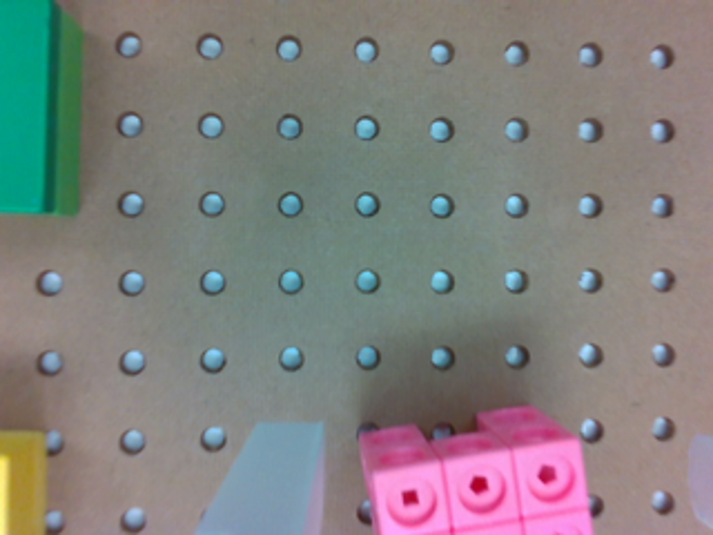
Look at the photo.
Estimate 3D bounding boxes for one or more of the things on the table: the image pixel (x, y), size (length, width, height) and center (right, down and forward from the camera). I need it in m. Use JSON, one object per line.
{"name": "pink toy block", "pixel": [520, 415], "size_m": [0.021, 0.004, 0.019], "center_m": [0.050, 0.048, 0.221]}

